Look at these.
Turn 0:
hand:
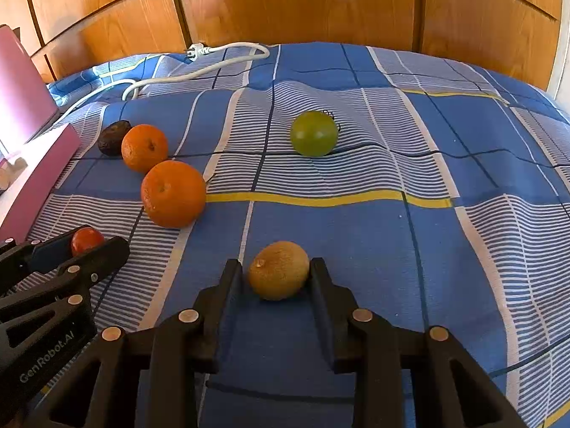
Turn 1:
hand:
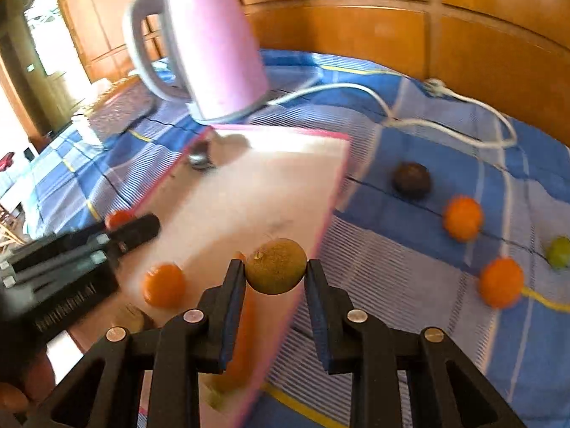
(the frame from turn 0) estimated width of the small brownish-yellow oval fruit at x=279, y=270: 2.9 cm
